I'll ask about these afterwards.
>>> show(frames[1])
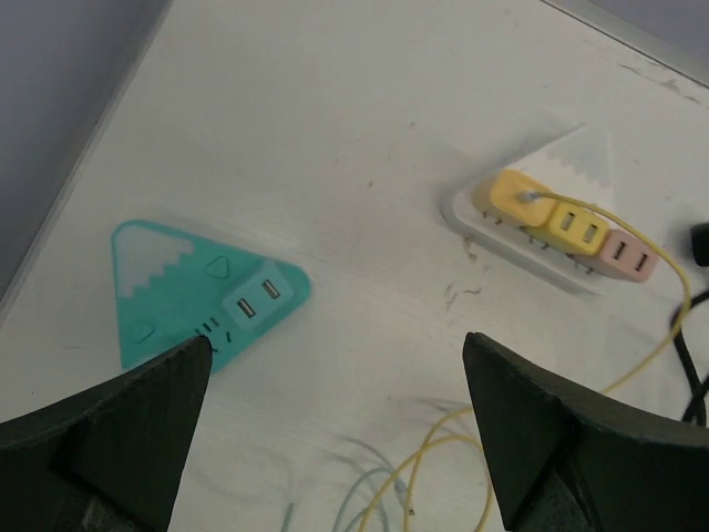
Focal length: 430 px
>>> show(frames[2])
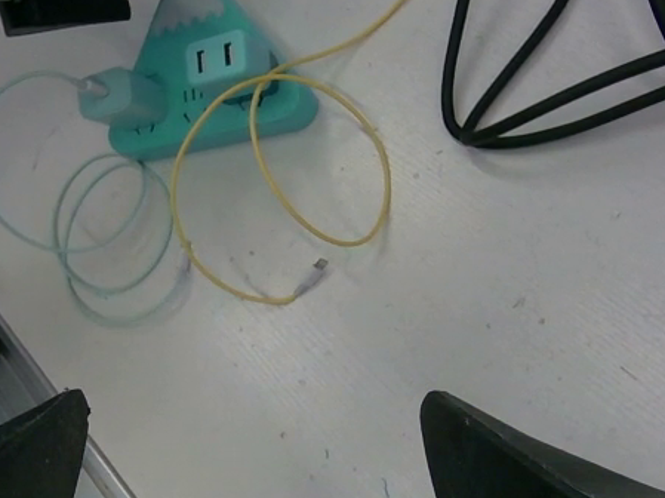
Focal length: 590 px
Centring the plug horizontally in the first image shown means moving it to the left.
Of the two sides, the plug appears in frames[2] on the left.
